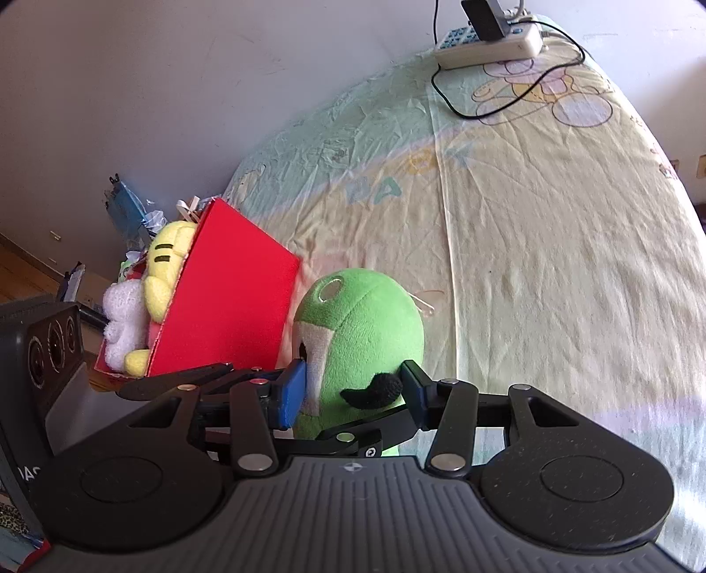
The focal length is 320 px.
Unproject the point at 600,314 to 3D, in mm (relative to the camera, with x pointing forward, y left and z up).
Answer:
(162, -153, -17)

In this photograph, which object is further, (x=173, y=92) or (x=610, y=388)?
(x=173, y=92)

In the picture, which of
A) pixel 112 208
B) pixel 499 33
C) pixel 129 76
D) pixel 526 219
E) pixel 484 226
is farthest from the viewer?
pixel 112 208

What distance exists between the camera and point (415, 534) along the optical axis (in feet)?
0.127

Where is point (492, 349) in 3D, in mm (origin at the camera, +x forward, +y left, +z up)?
(201, -91, -42)

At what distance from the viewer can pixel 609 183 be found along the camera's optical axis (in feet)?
0.622

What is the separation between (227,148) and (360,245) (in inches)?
24.79

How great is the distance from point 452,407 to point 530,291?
0.514ft

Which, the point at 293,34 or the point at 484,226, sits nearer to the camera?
the point at 484,226

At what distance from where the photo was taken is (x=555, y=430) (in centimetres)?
6.0

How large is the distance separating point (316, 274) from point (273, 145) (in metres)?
0.459

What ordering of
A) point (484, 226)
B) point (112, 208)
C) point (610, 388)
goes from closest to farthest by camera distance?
point (610, 388), point (484, 226), point (112, 208)

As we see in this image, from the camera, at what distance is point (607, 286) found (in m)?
0.166

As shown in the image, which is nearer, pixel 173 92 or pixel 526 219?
pixel 526 219

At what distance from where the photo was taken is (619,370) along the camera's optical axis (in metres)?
0.140

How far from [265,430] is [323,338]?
67mm

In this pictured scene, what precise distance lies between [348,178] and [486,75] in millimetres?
238

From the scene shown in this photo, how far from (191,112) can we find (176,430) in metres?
0.832

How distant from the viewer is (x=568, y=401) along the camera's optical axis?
154mm

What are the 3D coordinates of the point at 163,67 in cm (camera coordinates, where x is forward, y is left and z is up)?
(53.1, 43.7, 50.0)

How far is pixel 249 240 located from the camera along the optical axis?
0.328 m

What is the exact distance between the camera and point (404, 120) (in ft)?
1.313

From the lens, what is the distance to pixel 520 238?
223 mm
